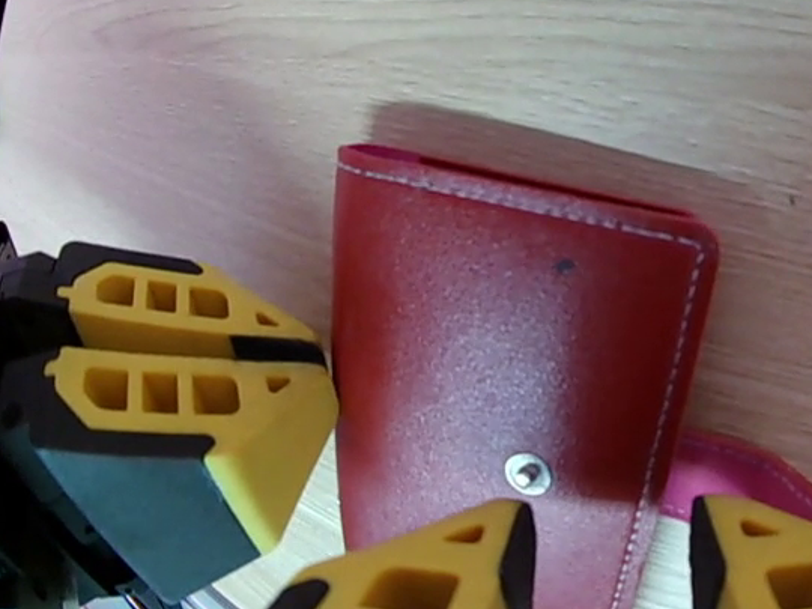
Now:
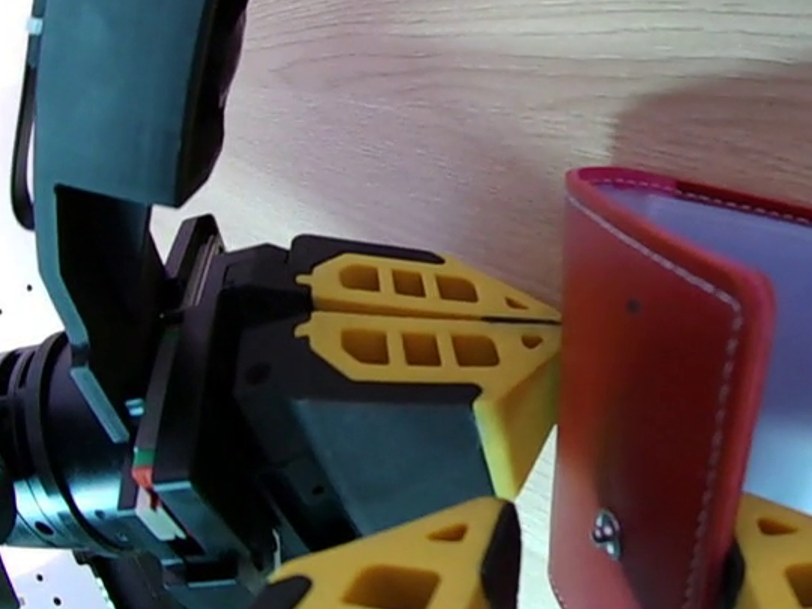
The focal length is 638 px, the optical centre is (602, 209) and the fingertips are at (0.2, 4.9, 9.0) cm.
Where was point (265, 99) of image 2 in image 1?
[85, 64]
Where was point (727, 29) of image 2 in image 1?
out of view
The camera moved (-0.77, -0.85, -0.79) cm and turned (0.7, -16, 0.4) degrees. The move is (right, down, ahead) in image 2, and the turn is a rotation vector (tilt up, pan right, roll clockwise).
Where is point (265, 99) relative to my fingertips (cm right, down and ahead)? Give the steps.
In image 1: (85, 64)
Lens distortion: too large to triangulate
Depth by eye ~ 24.2 cm
Right of the camera ~ -14.6 cm
Down from the camera ~ -4.7 cm
Offset = (right, down, depth) - fingertips = (-14.6, -4.7, 24.2) - (0.2, 4.9, 9.0) = (-14.8, -9.6, 15.2) cm
Between the fingers? no
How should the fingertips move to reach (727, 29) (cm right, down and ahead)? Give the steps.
In image 1: out of view, so can't triangulate
Depth by eye ~ 12.0 cm
Right of the camera ~ 2.5 cm
Down from the camera ~ -3.5 cm
Offset = (right, down, depth) - fingertips = (2.5, -3.5, 12.0) - (0.2, 4.9, 9.0) = (2.3, -8.4, 3.0) cm
Between the fingers? no
